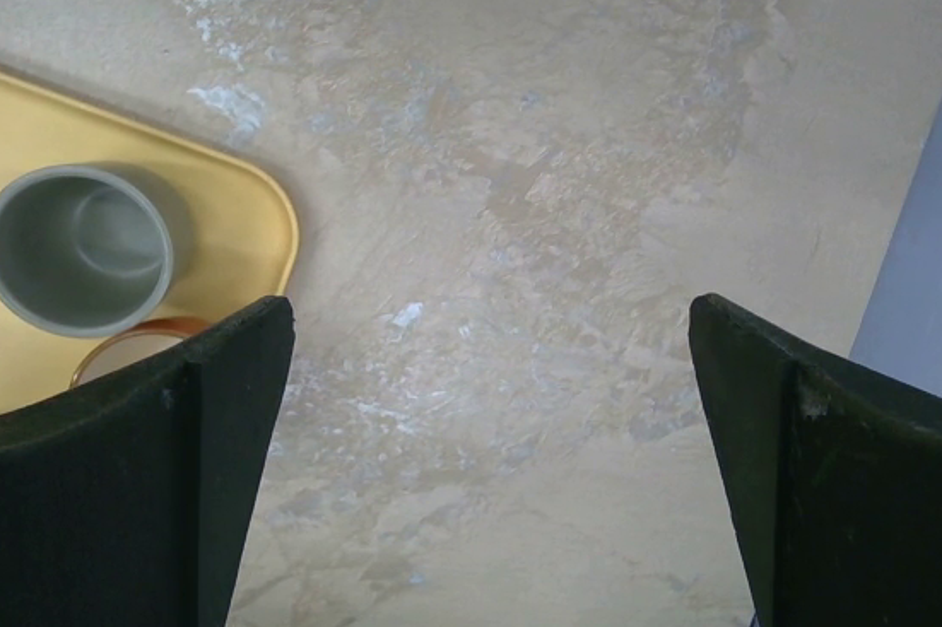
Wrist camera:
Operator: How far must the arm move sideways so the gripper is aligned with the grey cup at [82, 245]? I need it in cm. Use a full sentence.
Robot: The horizontal offset in the image from the tool tip to the grey cup at [82, 245] is 17.7cm left.
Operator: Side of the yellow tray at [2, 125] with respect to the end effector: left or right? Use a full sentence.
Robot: Relative to the end effector, the yellow tray at [2, 125] falls on the left.
